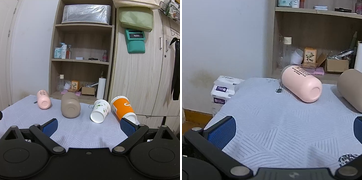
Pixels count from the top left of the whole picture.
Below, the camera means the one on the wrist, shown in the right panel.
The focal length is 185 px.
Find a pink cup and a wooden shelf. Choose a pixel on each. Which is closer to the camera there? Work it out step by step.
Pink cup: at (301, 84), depth ≈ 40.3 cm
Wooden shelf: at (327, 12), depth ≈ 75.0 cm
Depths: 40.3 < 75.0
Closer: pink cup
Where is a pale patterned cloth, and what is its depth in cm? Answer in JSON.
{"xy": [288, 135], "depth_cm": 29.2}
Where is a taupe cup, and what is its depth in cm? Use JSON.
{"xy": [361, 91], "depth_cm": 36.1}
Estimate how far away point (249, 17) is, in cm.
111.9
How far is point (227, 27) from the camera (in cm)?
115.0
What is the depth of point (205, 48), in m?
1.203
